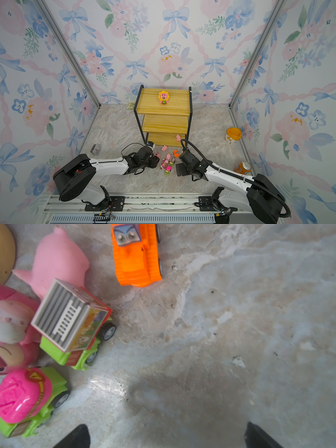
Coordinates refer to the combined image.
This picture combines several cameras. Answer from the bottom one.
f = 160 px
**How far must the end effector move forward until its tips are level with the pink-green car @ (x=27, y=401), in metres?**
0.011 metres or so.

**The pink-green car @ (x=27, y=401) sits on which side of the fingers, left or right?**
Pretty sure it's left.

